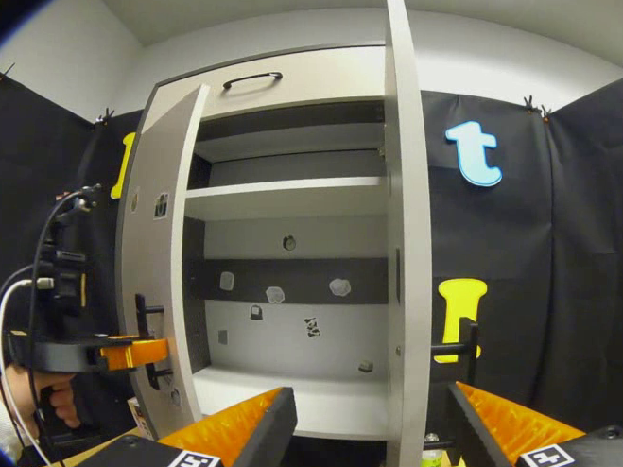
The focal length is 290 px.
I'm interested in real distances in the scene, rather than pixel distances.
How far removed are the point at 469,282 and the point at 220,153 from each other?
712mm

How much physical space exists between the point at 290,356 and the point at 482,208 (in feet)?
2.14

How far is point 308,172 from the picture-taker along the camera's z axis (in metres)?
0.65

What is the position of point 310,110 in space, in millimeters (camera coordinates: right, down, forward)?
(-12, -229, 424)

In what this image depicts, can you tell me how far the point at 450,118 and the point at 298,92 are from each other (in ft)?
1.78

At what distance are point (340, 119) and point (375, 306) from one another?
0.45m

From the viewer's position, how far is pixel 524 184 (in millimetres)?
623

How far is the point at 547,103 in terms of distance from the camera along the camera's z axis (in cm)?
63.7

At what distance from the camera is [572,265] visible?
19.51 inches

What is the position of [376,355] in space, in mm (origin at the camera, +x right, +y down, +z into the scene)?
(143, 320, 596)

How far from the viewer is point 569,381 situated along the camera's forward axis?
39.3cm

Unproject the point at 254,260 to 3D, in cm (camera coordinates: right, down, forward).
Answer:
(-13.4, 6.8, 65.8)

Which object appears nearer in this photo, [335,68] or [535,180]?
[335,68]

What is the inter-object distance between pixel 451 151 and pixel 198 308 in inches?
31.71

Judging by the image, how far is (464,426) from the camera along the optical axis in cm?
7.8

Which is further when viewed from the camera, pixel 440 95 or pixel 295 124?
pixel 440 95

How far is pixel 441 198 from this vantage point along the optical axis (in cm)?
68.8

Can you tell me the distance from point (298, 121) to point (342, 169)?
20.6cm

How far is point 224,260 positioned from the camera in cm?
66.9

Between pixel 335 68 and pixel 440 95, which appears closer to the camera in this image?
pixel 335 68

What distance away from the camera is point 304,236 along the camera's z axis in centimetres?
65.0
